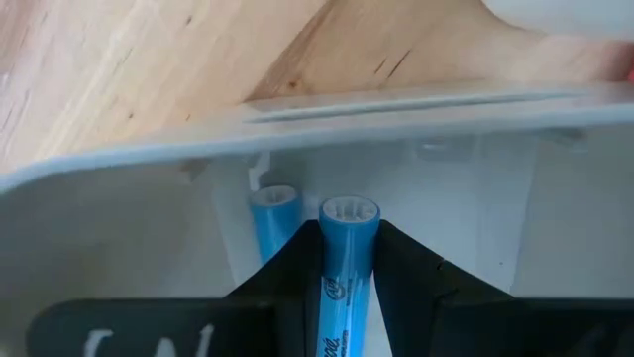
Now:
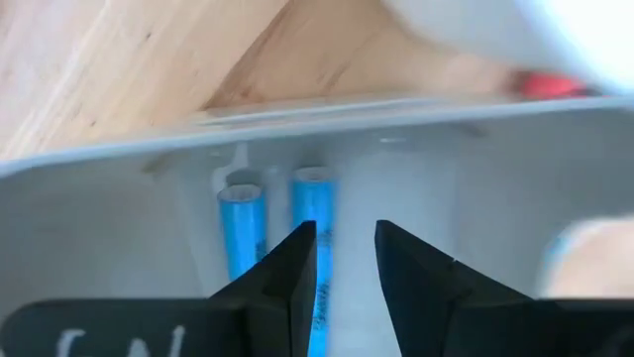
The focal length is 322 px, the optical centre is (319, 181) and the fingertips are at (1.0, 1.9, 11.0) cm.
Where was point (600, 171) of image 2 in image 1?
out of view
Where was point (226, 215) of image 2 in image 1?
[261, 220]
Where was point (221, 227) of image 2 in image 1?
[254, 232]
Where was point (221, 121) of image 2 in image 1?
[263, 115]
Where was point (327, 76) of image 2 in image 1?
[386, 65]
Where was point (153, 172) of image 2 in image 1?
[188, 171]
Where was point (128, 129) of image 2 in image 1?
[164, 122]
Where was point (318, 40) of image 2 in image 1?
[379, 21]
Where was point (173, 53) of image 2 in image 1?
[216, 37]
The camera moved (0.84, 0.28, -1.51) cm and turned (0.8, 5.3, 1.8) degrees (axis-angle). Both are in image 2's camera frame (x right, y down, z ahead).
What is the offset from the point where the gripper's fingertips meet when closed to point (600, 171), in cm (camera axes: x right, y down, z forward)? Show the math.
Match in image 1: out of view, so can't triangulate
Depth ≈ 15.0 cm
Right of the camera ≈ 13.3 cm
Down from the camera ≈ -0.5 cm
Offset = (right, down, depth) - fingertips = (13.3, -0.5, 15.0) - (1.0, 1.9, 11.0) = (12.3, -2.4, 4.0) cm
If I closed now, would that point be between the fingertips? no
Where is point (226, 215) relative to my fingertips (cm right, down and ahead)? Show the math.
Match in image 1: (261, 220)
Lens distortion: small
With the camera's turn undone = (261, 220) rotated by (-0.8, -5.3, -1.8) degrees = (231, 228)
Disparity in y = 228 - 215 = 13 px
Pixels from centre = 228 - 181 = 47 px
Depth = (focal length * move down - pixels from centre * move ahead) / disparity = (322 * 0.28 - 47 * (-1.51)) / 13 = (90.16 - (-70.97)) / 13 = 161.13 / 13 = 12.4 cm
Right of the camera = (x - centre x) * depth / focal length = (226 - 319) * 12.4 / 322 = -3.6 cm
Down from the camera = (y - centre y) * depth / focal length = (215 - 181) * 12.4 / 322 = 1.3 cm
Offset = (right, down, depth) - fingertips = (-3.6, 1.3, 12.4) - (1.0, 1.9, 11.0) = (-4.6, -0.6, 1.4) cm
If I closed now, would that point be between the fingertips? no
